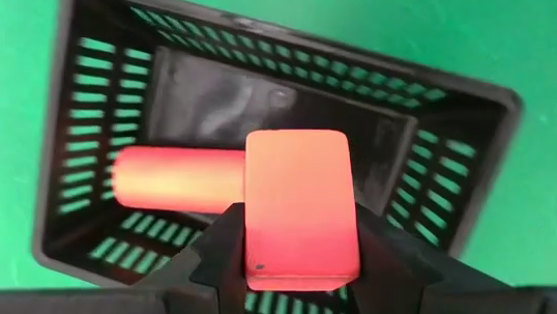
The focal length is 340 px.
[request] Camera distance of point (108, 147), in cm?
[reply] 17.3
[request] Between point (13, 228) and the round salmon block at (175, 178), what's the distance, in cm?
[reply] 14.8
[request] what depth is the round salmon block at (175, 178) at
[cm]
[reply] 17.3
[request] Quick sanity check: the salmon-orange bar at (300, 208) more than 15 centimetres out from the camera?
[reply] no
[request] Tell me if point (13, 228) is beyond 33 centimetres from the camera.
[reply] no
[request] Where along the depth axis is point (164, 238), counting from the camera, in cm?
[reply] 19.2
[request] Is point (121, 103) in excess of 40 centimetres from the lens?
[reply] no
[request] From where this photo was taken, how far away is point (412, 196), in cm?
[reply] 17.4
